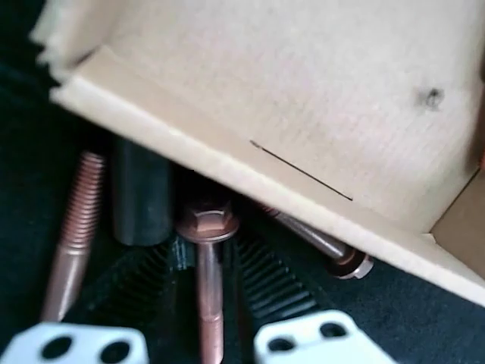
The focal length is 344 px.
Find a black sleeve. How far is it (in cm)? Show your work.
Location: (141, 197)
Opposite edges: (111, 192), (172, 190)
Size in pixels = √((172 - 111)² + (192 - 190)²) = 61 px
Actual size ≈ 1.7 cm
Distance = focal length × actual size / size in pixels = 344 × 1.7 / 61 = 9.6 cm
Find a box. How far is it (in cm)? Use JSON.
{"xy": [303, 84], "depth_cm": 10.6}
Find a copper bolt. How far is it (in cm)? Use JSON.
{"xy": [206, 223], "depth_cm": 10.1}
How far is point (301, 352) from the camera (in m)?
0.069
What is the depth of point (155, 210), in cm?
9.6
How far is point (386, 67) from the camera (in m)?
0.111
